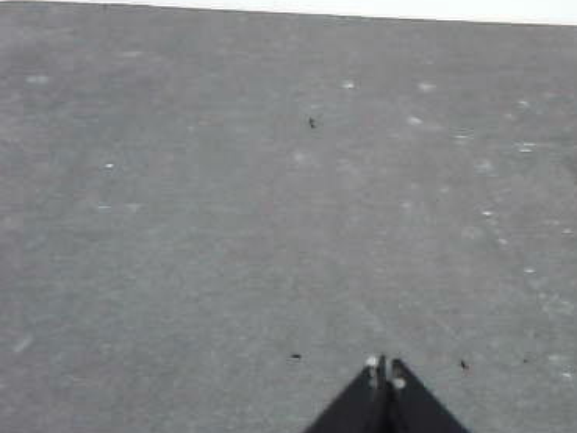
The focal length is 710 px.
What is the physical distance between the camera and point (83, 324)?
325mm

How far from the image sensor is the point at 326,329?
319 mm

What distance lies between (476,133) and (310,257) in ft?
0.644

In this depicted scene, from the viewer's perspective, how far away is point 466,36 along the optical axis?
682 mm

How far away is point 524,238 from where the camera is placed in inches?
15.05

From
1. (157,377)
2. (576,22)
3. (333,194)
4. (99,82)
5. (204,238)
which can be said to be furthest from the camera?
(576,22)

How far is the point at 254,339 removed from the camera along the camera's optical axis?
314 millimetres

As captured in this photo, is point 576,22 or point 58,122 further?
point 576,22

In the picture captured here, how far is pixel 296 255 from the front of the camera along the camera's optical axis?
14.53 inches

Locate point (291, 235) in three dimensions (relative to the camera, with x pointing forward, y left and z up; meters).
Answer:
(0.385, -0.002, -0.010)

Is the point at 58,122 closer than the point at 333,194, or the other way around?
the point at 333,194

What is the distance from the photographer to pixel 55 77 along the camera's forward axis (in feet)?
1.893

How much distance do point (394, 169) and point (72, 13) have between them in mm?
413

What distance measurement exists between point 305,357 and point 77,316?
0.343ft

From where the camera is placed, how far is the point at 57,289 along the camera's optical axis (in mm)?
347

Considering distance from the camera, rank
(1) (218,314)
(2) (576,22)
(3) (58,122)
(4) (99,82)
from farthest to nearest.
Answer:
(2) (576,22)
(4) (99,82)
(3) (58,122)
(1) (218,314)

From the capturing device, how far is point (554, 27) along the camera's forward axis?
2.340 feet

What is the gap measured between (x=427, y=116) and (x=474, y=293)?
21.7 cm

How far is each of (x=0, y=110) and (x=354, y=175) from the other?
0.253 metres

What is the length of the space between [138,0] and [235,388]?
550 millimetres

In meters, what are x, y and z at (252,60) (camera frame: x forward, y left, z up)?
(0.616, 0.029, 0.132)

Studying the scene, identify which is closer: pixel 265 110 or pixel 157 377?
pixel 157 377

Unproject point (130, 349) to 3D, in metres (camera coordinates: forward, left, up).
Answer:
(0.311, 0.066, -0.056)
